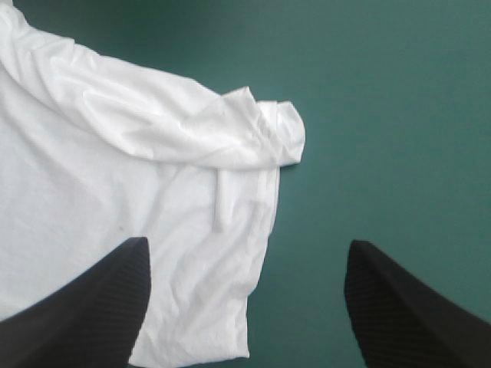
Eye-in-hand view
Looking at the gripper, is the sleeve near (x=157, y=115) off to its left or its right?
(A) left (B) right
A
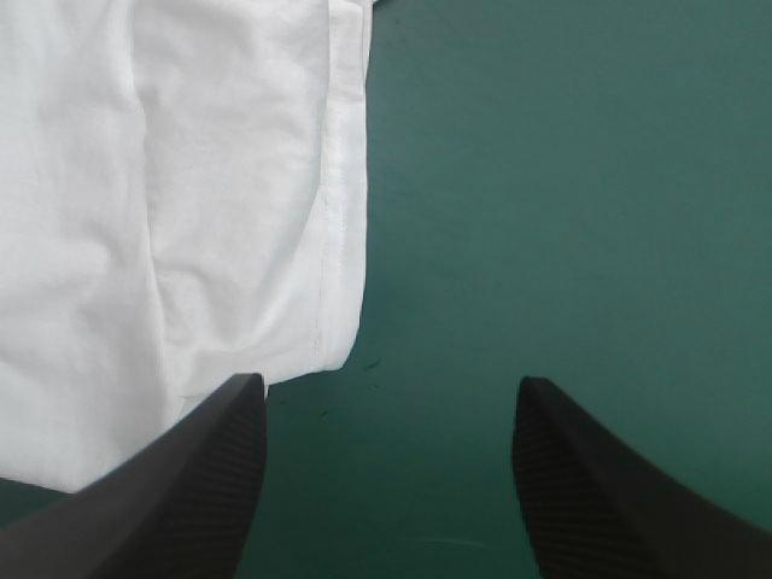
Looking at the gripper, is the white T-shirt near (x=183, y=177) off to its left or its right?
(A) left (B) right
A
